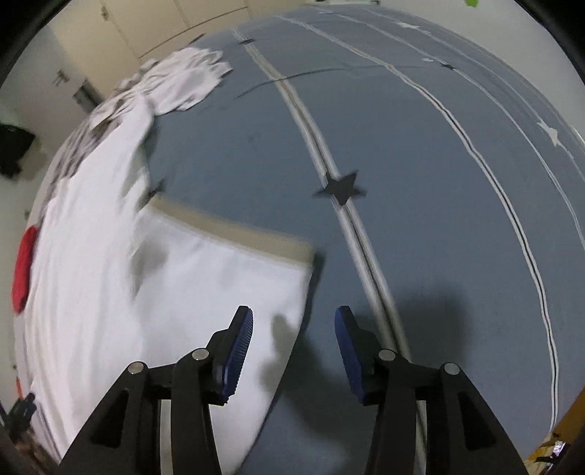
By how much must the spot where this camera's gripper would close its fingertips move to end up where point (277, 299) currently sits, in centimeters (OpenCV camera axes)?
(-1.2, -0.5, 2.1)

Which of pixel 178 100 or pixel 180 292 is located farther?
pixel 178 100

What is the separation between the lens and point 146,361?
5.86 inches

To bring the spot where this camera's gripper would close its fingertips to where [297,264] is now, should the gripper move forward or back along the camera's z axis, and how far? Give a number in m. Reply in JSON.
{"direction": "forward", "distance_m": 0.025}

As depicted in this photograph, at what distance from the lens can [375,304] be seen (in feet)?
0.47

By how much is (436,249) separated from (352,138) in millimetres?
127

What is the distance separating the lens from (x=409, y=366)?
0.226 ft

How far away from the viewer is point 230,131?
22.5cm

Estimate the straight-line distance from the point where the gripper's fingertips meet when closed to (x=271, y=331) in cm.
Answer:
2.8

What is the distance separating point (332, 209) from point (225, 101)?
0.786 feet

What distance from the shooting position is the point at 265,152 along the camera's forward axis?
20.0 cm

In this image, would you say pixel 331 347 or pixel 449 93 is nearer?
pixel 331 347

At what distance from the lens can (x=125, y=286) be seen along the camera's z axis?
6.99 inches

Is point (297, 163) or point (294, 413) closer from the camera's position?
point (294, 413)

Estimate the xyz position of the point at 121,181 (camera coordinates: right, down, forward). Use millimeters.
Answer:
(-244, -102, 240)

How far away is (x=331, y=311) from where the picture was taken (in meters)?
0.15

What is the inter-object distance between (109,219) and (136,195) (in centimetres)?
5.6

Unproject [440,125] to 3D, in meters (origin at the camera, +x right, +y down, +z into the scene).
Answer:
(0.164, -0.142, 0.182)

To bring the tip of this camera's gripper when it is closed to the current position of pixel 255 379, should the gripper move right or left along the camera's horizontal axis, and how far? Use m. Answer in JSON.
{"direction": "left", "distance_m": 0.027}

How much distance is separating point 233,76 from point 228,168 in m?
0.24

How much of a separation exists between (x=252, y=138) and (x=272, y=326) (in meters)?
0.18

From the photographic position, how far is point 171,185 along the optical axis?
8.34 inches

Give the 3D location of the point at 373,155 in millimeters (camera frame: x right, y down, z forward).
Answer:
(72, -88, 180)

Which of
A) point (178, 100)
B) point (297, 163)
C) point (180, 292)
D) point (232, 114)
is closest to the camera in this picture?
point (180, 292)

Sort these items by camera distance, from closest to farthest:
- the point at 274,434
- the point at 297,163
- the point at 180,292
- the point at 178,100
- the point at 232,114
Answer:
1. the point at 274,434
2. the point at 180,292
3. the point at 297,163
4. the point at 232,114
5. the point at 178,100

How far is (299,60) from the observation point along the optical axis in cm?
27.3

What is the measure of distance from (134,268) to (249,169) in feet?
0.48
